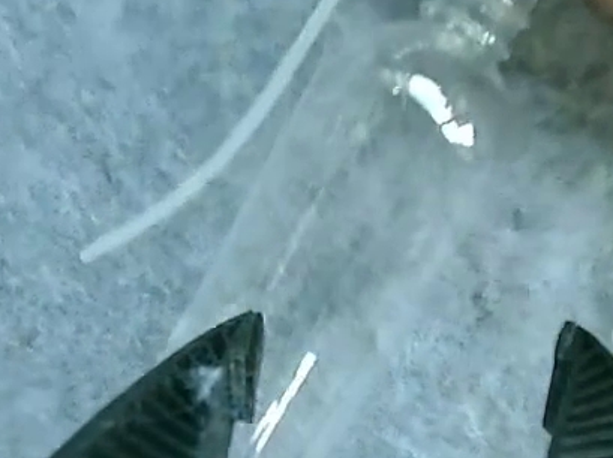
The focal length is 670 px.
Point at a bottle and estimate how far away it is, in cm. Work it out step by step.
Pixel: (363, 199)
Edge pixels: (261, 173), (447, 271)
Apparent size = sqrt((447 - 261)**2 + (271 - 173)**2) = 210 px
Physical size ~ 4.8 cm
Distance from the camera = focal length * physical size / apparent size = 670 * 4.8 / 210 = 15.3 cm
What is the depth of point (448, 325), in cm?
15.9
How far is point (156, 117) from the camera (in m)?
0.15
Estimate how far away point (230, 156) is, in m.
0.15
